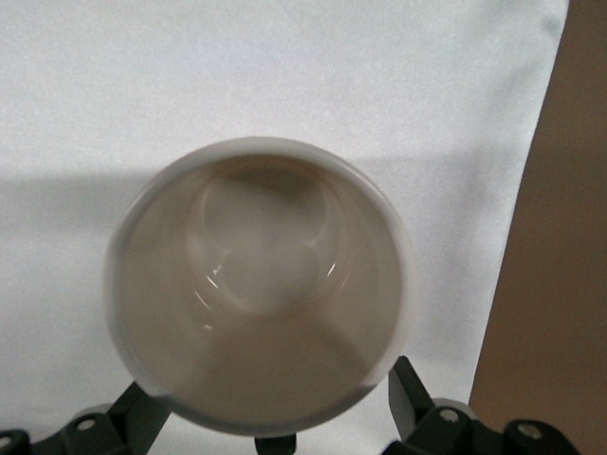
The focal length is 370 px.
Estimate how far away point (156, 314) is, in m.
0.127
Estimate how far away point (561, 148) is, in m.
0.196
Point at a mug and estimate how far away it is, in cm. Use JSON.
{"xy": [258, 285], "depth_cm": 18.3}
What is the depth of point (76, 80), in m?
0.169
